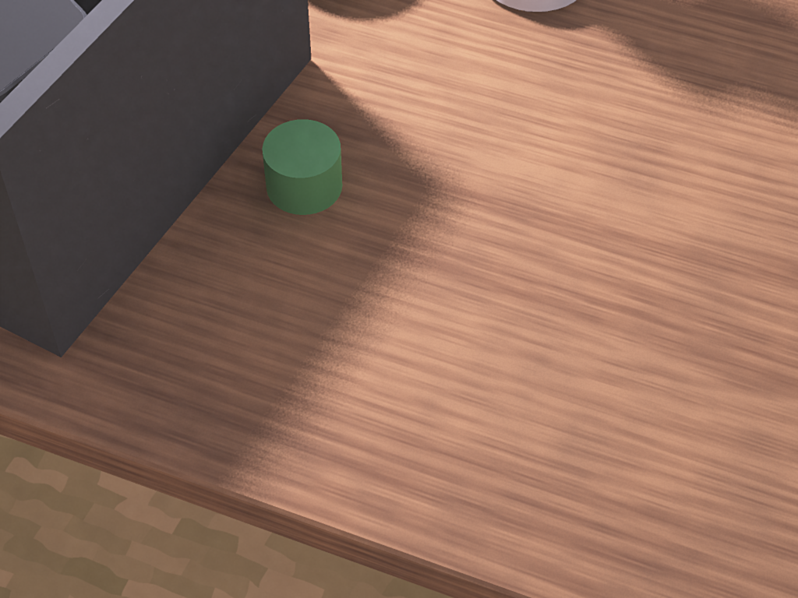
* **distance from the cylinder located at (302, 167) to the spot at pixel (652, 51) (inches):** 9.9
* **distance from the spot at pixel (109, 170) to the spot at pixel (662, 171) (inches):** 12.9
* **distance from the spot at pixel (1, 88) to the spot at pixel (272, 47) (inches):** 6.3
